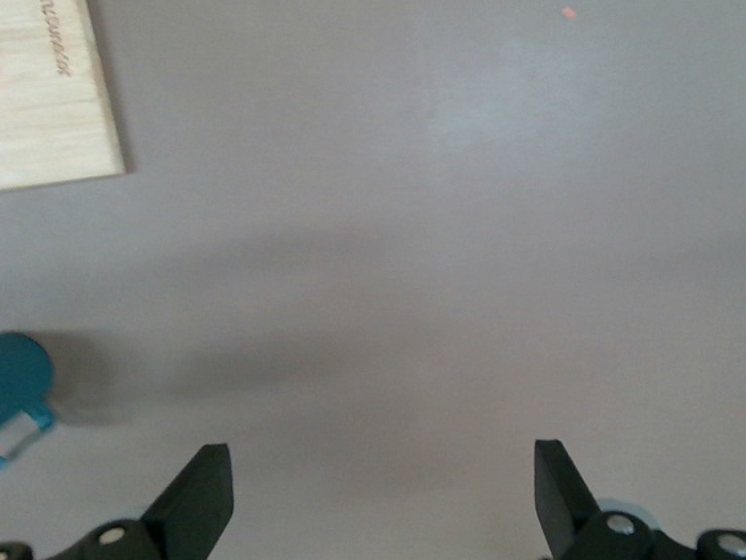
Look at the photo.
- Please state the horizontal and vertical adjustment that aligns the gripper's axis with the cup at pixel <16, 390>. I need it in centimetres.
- To center the cup at pixel <16, 390> on the tool axis, the gripper moves 33.1 cm to the left and 8.2 cm down.
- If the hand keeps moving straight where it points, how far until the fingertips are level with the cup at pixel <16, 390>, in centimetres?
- 26.9 cm from the fingertips.
